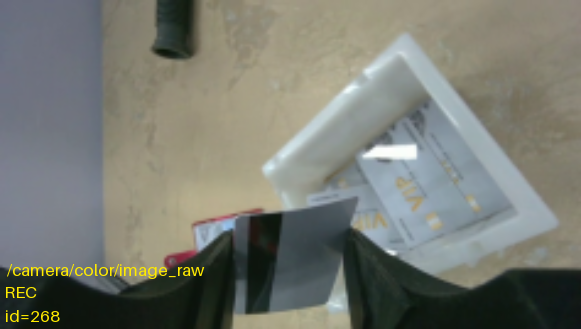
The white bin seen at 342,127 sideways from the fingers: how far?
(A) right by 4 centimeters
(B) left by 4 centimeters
A
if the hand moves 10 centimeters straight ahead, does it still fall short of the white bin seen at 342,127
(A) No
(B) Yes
A
